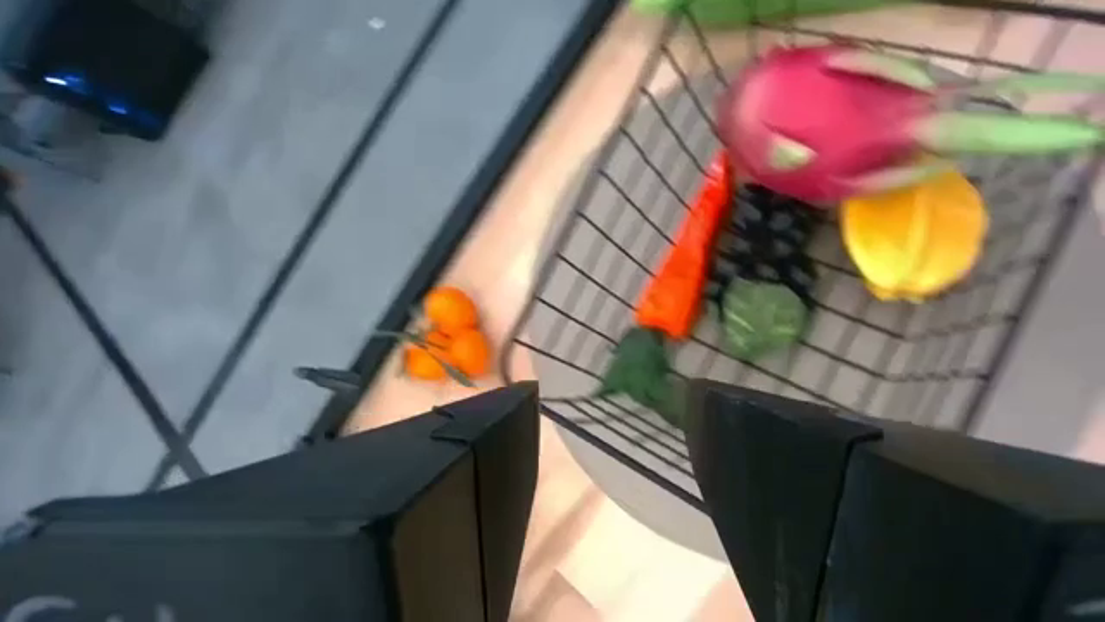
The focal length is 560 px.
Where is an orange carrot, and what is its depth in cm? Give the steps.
Position in the image: (681, 260)
Endpoints: (657, 330), (733, 179)
Span in the image = sqrt((733 - 657)**2 + (330 - 179)**2) = 169 px
Real span ~ 12.4 cm
Distance = focal length * real span / span in the image = 560 * 12.4 / 169 = 41.1 cm
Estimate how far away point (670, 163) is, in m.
0.467
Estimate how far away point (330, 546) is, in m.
0.037
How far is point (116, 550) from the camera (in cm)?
3.8
